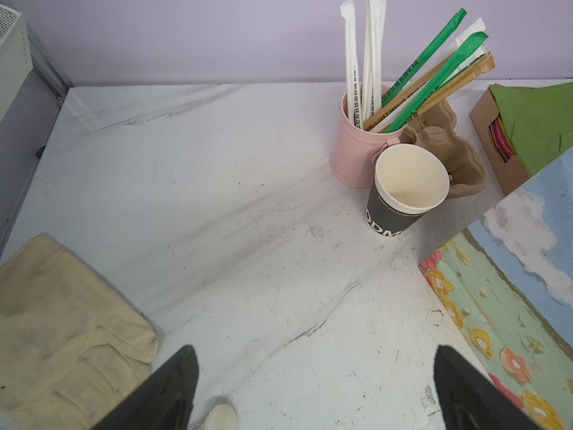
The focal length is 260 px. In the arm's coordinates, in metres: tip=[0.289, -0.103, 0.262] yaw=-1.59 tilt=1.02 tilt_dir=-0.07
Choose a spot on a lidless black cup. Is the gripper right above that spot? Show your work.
Lidless black cup: at (407, 191)
Going straight down, the gripper lands at: (300, 377)
Error right in the image ≈ 0.148 m
Error up in the image ≈ 0.214 m
Image right, in the arm's axes = (cos(yaw), sin(yaw)) = (cos(-1.59), sin(-1.59)) = (-0.019, -1.000)
Image up, in the arm's axes = (-sin(yaw), cos(yaw)) = (1.000, -0.019)
Move = error right * image right + error up * image up = 0.148 * (-0.019, -1.000) + 0.214 * (1.000, -0.019) = (0.211, -0.152) m
New position = tip + move = (0.289, -0.103) + (0.211, -0.152) = (0.500, -0.255) m
Length of the move = sqrt(0.211^2 + (-0.152)^2) = 0.260 m
Lined up (within 0.02 m)? 0.260 >= 0.02, so no
